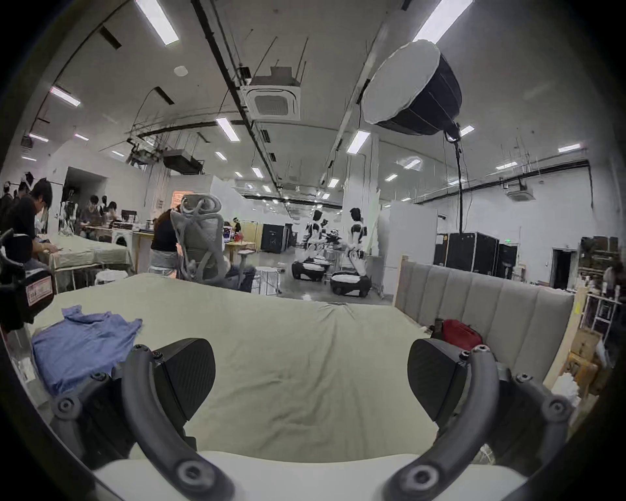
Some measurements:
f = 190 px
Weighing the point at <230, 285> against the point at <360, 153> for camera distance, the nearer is the point at <230, 285>.
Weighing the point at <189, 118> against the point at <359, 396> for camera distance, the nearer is the point at <359, 396>.
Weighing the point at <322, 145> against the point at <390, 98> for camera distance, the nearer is the point at <390, 98>.
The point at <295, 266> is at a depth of 3.9 m.
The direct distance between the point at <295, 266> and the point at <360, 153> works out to 4.7 m.
